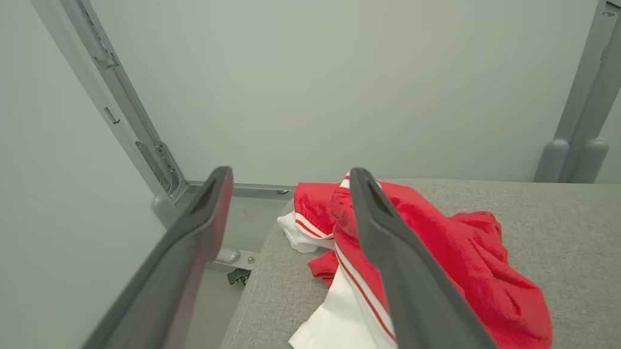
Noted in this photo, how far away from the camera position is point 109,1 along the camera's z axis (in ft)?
1.985

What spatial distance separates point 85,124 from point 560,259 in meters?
0.653

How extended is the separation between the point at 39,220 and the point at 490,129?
2.645 feet

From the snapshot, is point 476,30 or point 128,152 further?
point 128,152

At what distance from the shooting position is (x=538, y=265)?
0.894ft

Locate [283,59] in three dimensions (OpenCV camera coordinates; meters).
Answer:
(-0.058, -0.243, 0.607)

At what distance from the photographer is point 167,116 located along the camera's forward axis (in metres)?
0.791

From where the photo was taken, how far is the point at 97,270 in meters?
0.504

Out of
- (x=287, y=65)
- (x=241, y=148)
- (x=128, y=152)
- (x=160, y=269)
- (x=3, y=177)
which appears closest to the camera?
(x=160, y=269)

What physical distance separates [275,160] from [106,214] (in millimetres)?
418

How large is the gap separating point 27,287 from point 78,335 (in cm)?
13.8

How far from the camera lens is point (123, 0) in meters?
0.597

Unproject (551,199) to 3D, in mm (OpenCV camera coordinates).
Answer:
(258, 27, 335)

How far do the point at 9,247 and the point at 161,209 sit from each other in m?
0.282

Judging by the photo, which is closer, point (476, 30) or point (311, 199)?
point (311, 199)

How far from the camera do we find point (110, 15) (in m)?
0.626

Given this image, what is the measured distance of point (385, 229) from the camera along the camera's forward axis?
0.081m

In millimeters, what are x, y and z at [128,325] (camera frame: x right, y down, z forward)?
(-35, 29, 54)

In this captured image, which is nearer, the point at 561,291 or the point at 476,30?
the point at 561,291

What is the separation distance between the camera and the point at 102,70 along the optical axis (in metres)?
0.672

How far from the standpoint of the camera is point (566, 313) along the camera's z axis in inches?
9.37

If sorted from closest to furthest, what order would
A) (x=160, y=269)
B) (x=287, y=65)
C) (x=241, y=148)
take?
(x=160, y=269) < (x=287, y=65) < (x=241, y=148)

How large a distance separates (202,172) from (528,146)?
0.826 metres
